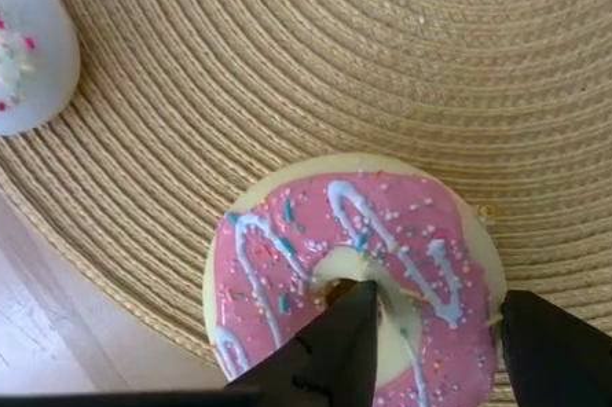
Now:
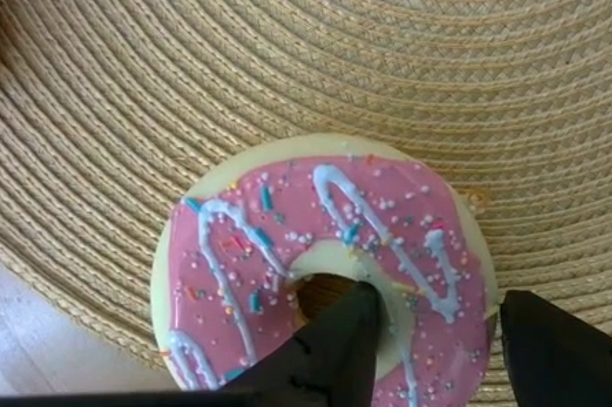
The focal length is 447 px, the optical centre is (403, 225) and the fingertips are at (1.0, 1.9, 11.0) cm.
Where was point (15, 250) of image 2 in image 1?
[89, 258]
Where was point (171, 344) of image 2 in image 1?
[217, 338]
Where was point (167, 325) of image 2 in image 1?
[214, 323]
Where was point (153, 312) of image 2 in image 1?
[205, 314]
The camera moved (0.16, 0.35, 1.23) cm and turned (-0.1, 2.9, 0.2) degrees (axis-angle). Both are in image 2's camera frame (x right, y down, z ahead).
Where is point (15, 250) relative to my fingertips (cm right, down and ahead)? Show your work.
In image 1: (89, 258)
Lens distortion: small
Without the rotation = (89, 258) rotated by (0.1, -2.9, -0.2) degrees = (54, 260)
Parallax in x = 54 - 15 = 39 px
Pixels from centre = 54 - 403 = -349 px
Depth = (focal length * move right - pixels from centre * move ahead) / parallax = (447 * 0.16 - (-349) * 1.23) / 39 = (71.52 - (-429.27)) / 39 = 500.79 / 39 = 12.8 cm
Right of the camera ~ -11.3 cm
Down from the camera ~ 0.7 cm
Offset = (right, down, depth) - fingertips = (-11.3, 0.7, 12.8) - (1.0, 1.9, 11.0) = (-12.3, -1.2, 1.8) cm
Is that point where the fingertips would close? no
